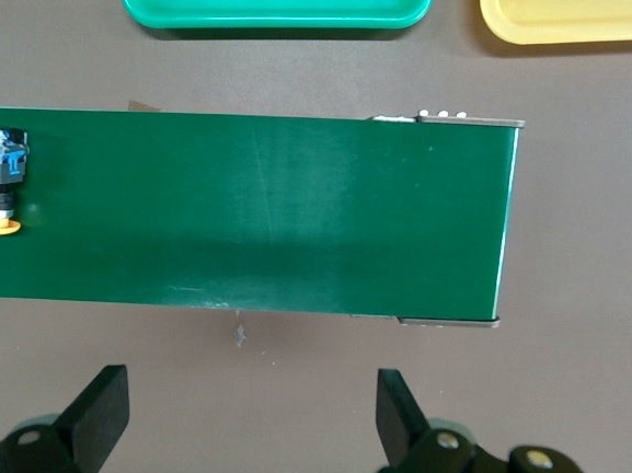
Input: Which way should the wrist camera pan, right or left, to bring the yellow tray at pixel 536,1 to the middle of the image?
Output: right
Input: Would the yellow tray at pixel 536,1 mostly fit inside a crop of the image's right half?
Output: yes
